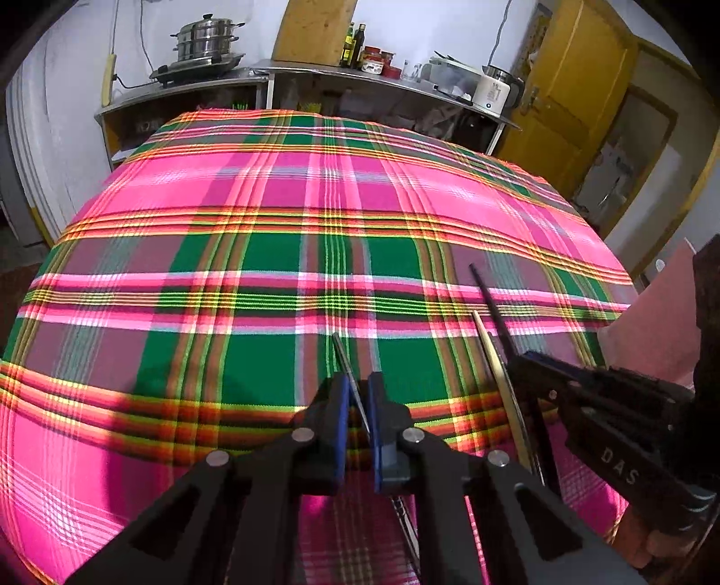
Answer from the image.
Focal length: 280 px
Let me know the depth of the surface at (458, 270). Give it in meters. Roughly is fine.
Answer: The surface at (458, 270) sits about 0.19 metres away.
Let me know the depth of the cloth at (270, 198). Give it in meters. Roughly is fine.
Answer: The cloth at (270, 198) sits about 0.19 metres away.
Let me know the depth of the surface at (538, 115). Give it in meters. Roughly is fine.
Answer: The surface at (538, 115) sits about 0.92 metres away.
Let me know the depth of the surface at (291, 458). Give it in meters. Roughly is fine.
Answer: The surface at (291, 458) sits about 0.07 metres away.
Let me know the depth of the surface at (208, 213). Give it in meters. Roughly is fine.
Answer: The surface at (208, 213) sits about 0.17 metres away.
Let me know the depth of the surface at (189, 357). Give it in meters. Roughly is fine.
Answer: The surface at (189, 357) sits about 0.12 metres away.
